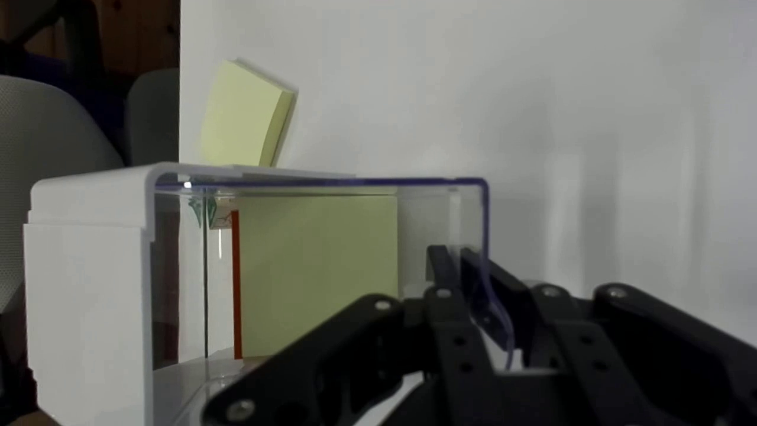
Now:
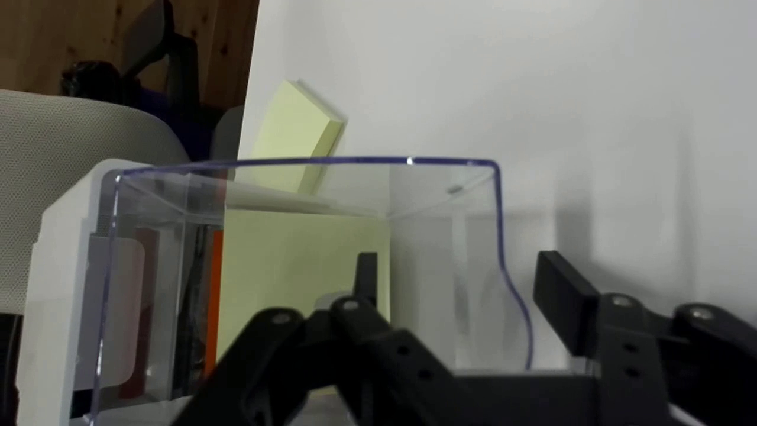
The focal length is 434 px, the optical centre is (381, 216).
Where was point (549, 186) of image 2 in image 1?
[480, 148]
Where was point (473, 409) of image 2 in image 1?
on the gripper
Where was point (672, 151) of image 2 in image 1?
[567, 118]
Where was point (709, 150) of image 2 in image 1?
[591, 117]
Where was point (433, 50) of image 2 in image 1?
[374, 31]
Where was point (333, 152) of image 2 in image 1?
[286, 126]
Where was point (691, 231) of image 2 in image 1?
[582, 177]
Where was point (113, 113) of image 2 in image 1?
[9, 87]
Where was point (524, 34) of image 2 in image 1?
[452, 21]
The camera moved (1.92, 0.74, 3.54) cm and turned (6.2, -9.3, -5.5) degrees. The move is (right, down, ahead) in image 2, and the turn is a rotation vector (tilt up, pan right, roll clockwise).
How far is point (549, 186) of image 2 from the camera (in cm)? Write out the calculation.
Same point in image 1: (480, 148)
Lens distortion: small
Without the rotation = (480, 148) rotated by (-6.2, 9.3, 5.5) degrees = (560, 207)
Disparity in y = 207 − 186 = 21 px
Pixels from centre = 207 − 216 = -9 px
Depth = (focal length × move down − pixels from centre × move ahead) ÷ disparity = (434 × 0.74 − (-9) × 3.54) ÷ 21 = (321.16 − (-31.86)) ÷ 21 = 353.02 ÷ 21 = 16.8 cm
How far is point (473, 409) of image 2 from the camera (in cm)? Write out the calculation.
Same point in image 1: it moves with the camera, so can't triangulate
Depth ≈ 7.5 cm
